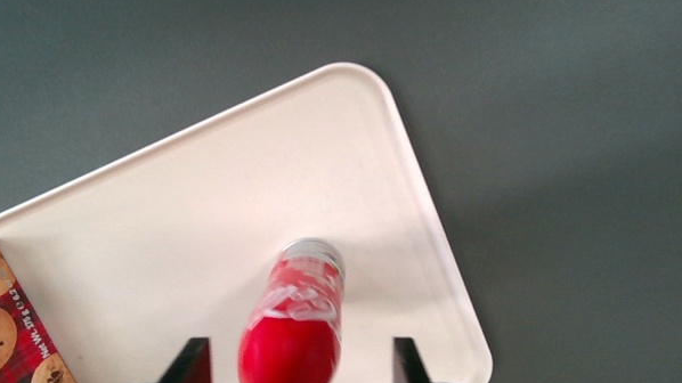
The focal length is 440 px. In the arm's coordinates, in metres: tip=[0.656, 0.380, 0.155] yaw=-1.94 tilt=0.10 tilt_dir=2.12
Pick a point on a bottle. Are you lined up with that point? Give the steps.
Bottle: at (291, 337)
Spot straight below the gripper: (303, 321)
Offset right in the picture: about -0.003 m
Offset up in the picture: about -0.002 m
Picture right, in the arm's axes = (cos(yaw), sin(yaw)) = (cos(-1.94), sin(-1.94)) = (-0.361, -0.933)
Picture up, in the arm's axes = (-sin(yaw), cos(yaw)) = (0.933, -0.361)
Move = offset right * picture right + offset up * picture up = -0.003 * (-0.361, -0.933) + (-0.002) * (0.933, -0.361) = (-0.001, 0.004) m
Target = tip + move = (0.656, 0.380) + (-0.001, 0.004) = (0.655, 0.384) m
Distance to move = sqrt((-0.001)^2 + 0.004^2) = 0.004 m
Lined up (within 0.02 m)? 0.004 < 0.02, so yes
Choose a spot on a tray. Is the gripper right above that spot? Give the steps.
Tray: at (149, 254)
Spot straight below the gripper: (303, 321)
Offset right in the picture: about -0.130 m
Offset up in the picture: about -0.017 m, ignoring height (the point only appears above the landing spot because of the viewpoint)
Picture right, in the arm's axes = (cos(yaw), sin(yaw)) = (cos(-1.94), sin(-1.94)) = (-0.361, -0.933)
Picture up, in the arm's axes = (-sin(yaw), cos(yaw)) = (0.933, -0.361)
Move = offset right * picture right + offset up * picture up = -0.130 * (-0.361, -0.933) + (-0.017) * (0.933, -0.361) = (0.031, 0.127) m
Target = tip + move = (0.656, 0.380) + (0.031, 0.127) = (0.687, 0.507) m
Distance to move = sqrt(0.031^2 + 0.127^2) = 0.131 m
Lined up (within 0.02 m)? 0.131 >= 0.02, so no
